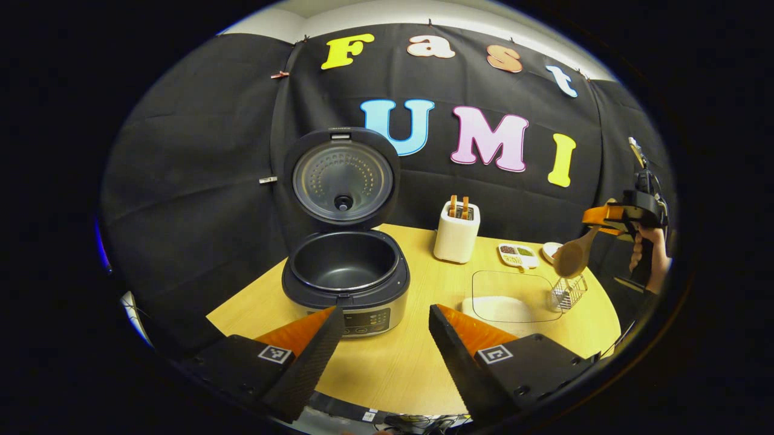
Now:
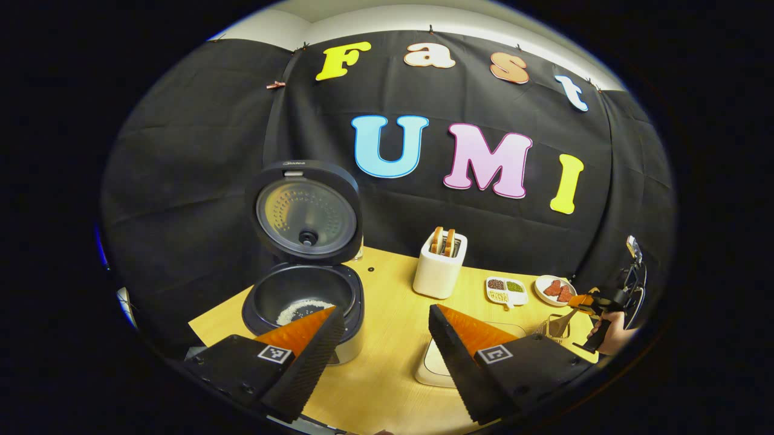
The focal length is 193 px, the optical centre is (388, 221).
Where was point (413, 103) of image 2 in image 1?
[419, 88]
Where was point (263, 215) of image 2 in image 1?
[299, 183]
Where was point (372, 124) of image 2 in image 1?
[381, 107]
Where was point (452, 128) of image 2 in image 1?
[456, 110]
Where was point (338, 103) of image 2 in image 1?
[346, 89]
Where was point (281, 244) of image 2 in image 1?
[315, 213]
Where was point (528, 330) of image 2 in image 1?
[545, 288]
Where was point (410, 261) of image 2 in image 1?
[426, 232]
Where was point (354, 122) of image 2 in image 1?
[363, 106]
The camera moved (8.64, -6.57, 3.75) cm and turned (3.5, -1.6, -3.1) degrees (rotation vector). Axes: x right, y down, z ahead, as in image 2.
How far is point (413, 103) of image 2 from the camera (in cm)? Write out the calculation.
Same point in image 1: (419, 88)
Lens distortion: too large to triangulate
Depth: about 66.5 cm
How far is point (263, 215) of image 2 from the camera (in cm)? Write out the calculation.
Same point in image 1: (299, 183)
Lens distortion: too large to triangulate
Depth: about 34.1 cm
